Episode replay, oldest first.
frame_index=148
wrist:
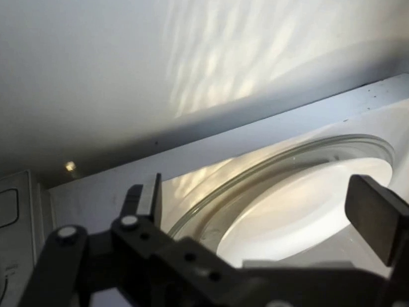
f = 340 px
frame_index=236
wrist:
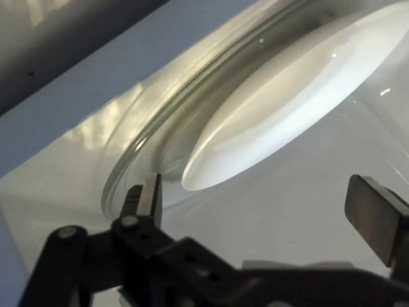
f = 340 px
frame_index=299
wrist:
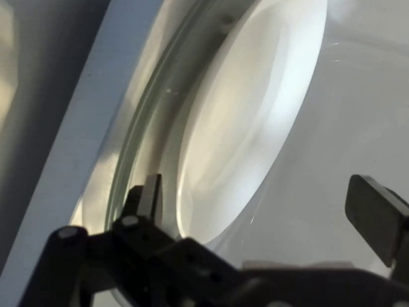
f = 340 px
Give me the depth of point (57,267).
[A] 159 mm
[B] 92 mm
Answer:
B
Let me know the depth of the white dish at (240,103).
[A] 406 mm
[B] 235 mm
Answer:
B
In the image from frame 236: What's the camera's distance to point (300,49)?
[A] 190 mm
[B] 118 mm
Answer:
A
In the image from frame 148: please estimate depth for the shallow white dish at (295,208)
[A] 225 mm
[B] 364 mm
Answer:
B
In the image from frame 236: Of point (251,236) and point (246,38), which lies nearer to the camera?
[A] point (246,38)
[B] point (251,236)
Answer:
A
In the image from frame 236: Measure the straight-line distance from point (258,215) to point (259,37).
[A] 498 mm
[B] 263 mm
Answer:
B
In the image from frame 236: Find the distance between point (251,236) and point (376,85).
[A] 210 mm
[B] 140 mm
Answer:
A
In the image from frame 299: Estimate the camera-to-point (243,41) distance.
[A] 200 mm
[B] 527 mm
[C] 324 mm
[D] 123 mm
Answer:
A
